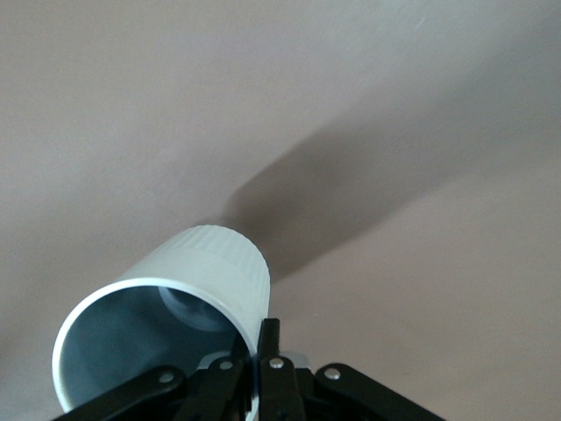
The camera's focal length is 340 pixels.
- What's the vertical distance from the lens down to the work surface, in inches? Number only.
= 9.5
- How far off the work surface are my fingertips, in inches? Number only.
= 4.1
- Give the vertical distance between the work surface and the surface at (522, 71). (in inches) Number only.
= 0.0
